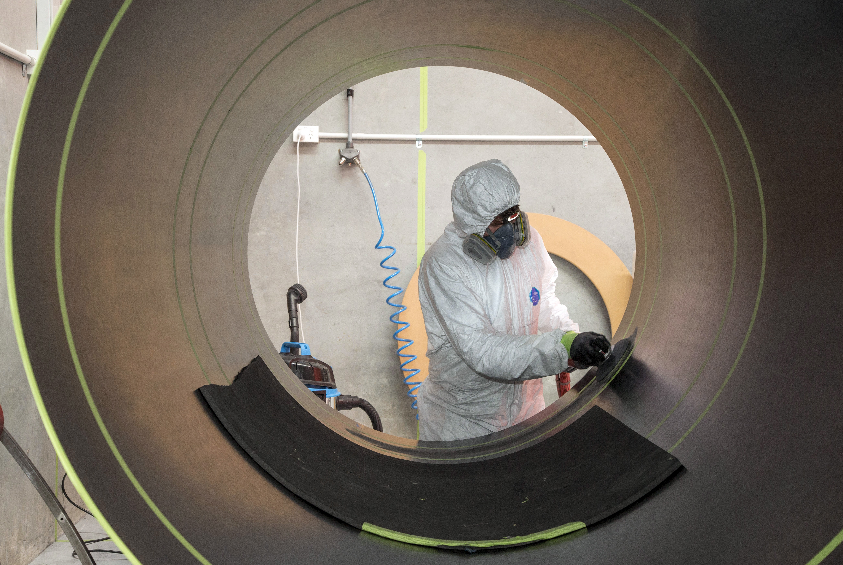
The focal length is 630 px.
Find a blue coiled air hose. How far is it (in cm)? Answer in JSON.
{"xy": [392, 304], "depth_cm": 278.3}
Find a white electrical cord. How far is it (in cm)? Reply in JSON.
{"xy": [298, 209], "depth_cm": 282.0}
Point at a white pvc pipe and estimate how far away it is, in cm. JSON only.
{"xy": [450, 136], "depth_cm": 280.7}
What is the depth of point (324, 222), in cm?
283.0
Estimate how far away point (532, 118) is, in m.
2.84
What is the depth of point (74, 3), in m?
0.85
